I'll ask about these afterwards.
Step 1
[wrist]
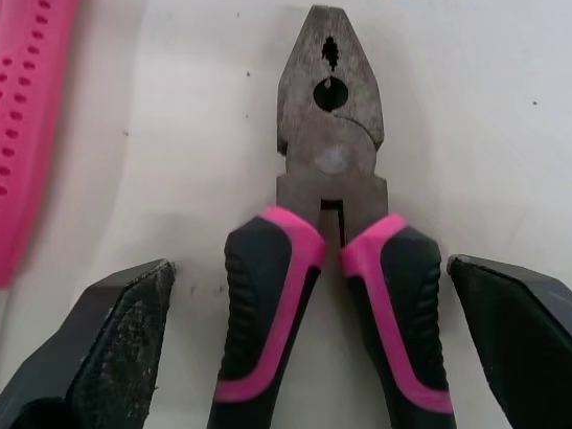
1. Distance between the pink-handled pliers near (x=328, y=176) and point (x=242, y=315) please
Approx. 3.8 cm.
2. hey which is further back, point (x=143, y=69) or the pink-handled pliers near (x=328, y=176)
Point (x=143, y=69).
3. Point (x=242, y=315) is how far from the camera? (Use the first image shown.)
Approx. 8.4 cm.
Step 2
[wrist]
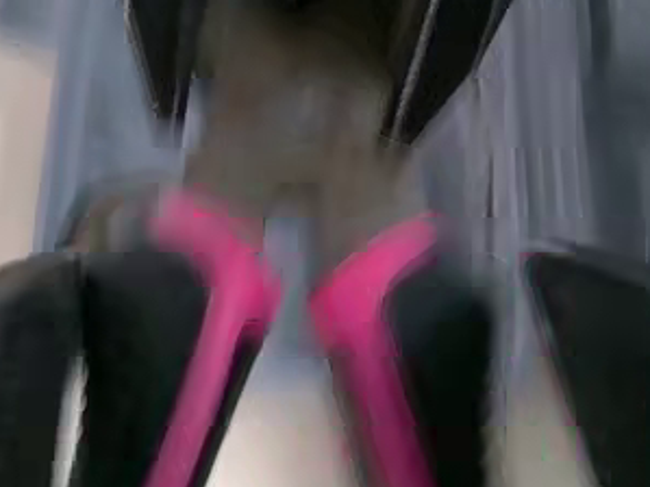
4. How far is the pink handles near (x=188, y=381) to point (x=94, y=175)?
Approx. 12.5 cm.
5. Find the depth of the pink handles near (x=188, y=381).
Approx. 8.5 cm.
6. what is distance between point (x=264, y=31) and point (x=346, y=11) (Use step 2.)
Approx. 1.1 cm.
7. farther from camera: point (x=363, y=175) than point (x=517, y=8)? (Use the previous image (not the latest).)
No.
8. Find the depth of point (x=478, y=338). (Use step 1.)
Approx. 8.7 cm.
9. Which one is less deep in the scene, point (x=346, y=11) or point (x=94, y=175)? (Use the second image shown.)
Point (x=346, y=11).
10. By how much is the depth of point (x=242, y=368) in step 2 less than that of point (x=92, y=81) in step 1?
2.6 cm.
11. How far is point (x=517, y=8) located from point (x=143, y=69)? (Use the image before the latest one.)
Approx. 11.5 cm.
